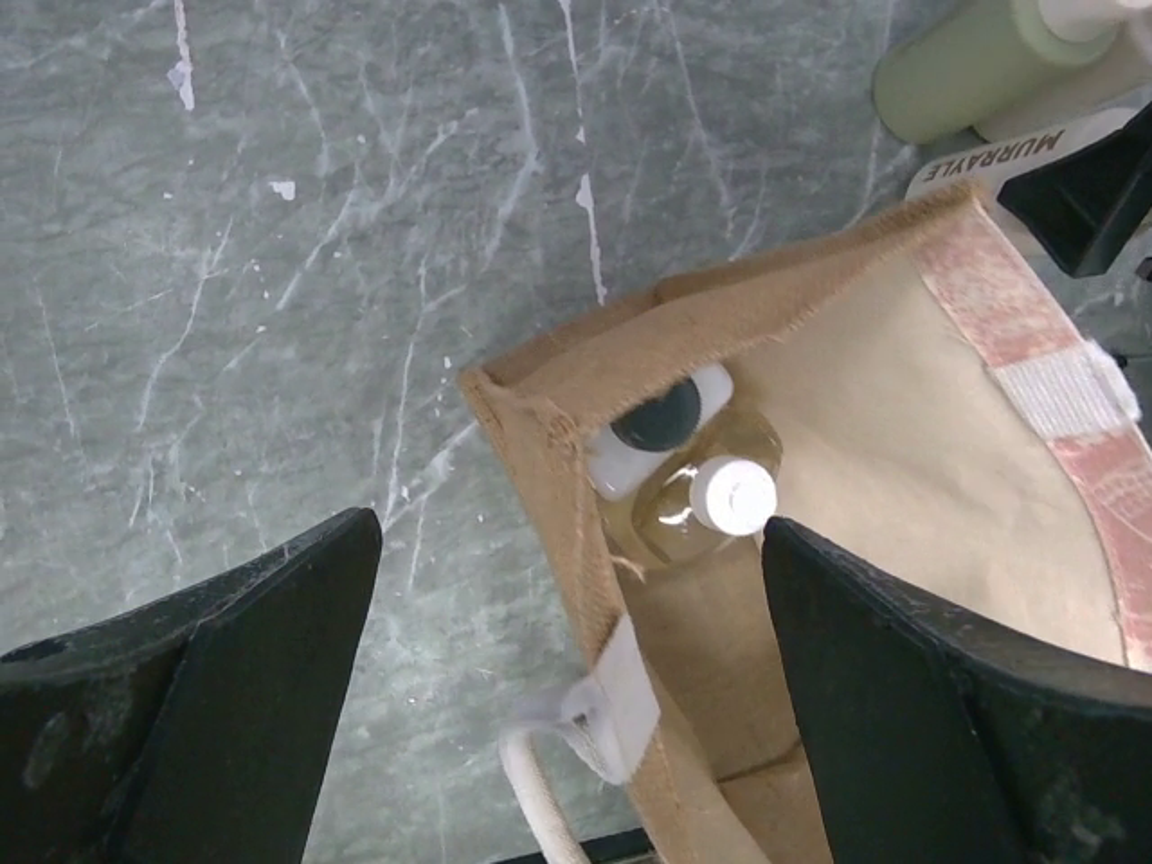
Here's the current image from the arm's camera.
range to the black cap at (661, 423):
27.2 cm
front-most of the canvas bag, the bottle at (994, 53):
the canvas bag
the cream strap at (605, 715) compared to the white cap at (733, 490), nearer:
the cream strap
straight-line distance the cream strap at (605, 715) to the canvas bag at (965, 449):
19.1 cm
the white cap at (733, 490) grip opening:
3.4 cm
